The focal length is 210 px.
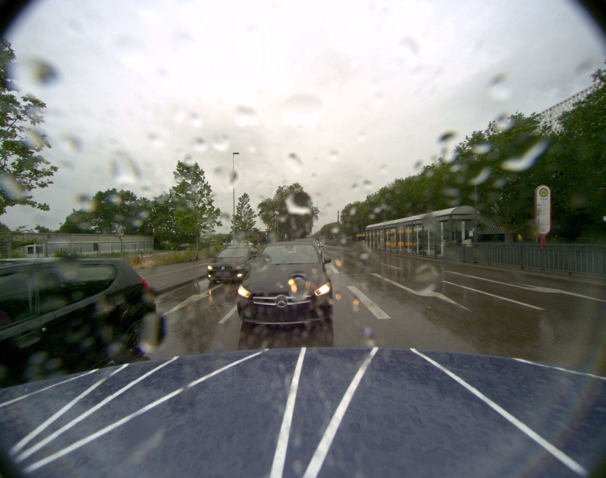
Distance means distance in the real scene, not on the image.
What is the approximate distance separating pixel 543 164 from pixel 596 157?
5061 millimetres

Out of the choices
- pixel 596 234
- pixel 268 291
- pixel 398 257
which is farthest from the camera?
pixel 596 234

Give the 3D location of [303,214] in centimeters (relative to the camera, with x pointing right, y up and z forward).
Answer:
(-28, 727, 5708)

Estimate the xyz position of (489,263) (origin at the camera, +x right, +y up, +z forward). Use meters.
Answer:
(8.25, -1.00, 9.47)

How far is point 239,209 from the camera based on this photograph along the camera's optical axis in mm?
31208

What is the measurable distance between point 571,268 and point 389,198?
2209 inches

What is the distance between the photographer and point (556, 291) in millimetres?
5959

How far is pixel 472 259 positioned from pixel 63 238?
53279 millimetres

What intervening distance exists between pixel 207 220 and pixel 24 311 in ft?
55.6

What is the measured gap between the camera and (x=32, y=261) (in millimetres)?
16417

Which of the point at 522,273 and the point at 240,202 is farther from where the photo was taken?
the point at 240,202

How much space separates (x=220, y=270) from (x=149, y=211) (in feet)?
211

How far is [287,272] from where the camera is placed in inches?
172

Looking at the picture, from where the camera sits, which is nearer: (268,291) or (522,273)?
(268,291)

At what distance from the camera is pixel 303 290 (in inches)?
142

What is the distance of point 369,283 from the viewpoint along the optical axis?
781 centimetres

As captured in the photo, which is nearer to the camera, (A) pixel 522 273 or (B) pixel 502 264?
(A) pixel 522 273

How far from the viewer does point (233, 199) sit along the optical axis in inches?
1007

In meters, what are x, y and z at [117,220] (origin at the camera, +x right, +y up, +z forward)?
(-48.31, 5.41, 55.03)

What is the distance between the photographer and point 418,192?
1616 inches

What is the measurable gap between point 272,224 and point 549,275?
5606 cm

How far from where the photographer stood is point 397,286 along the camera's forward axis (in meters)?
7.27

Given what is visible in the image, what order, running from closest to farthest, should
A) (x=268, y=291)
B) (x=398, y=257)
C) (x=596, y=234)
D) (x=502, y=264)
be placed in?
(x=268, y=291)
(x=502, y=264)
(x=398, y=257)
(x=596, y=234)
